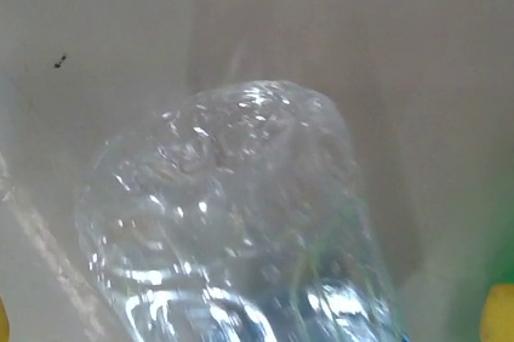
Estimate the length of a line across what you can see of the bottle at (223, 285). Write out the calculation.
True size ≈ 8.4 cm
Endpoints: (120, 317), (374, 240)
Size in the image = sqrt((374 - 120)^2 + (317 - 240)^2) = 265 px
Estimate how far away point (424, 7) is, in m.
0.13
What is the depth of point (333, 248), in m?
0.14
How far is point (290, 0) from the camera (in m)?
0.13
